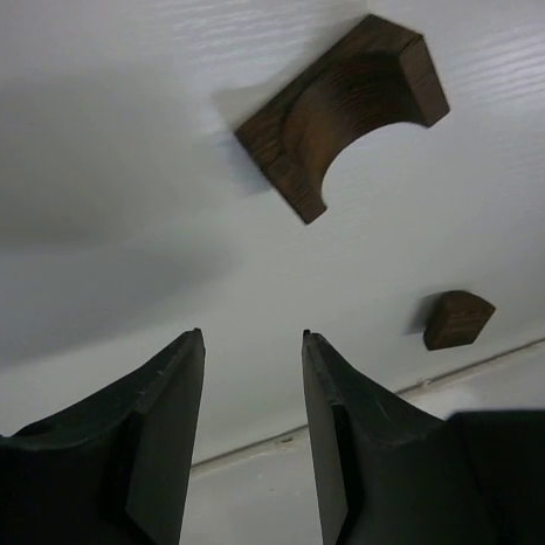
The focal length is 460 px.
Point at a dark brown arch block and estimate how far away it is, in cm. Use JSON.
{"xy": [374, 81], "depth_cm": 14.3}
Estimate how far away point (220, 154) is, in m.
0.159
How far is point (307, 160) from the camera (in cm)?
15.4
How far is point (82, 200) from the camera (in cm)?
15.2
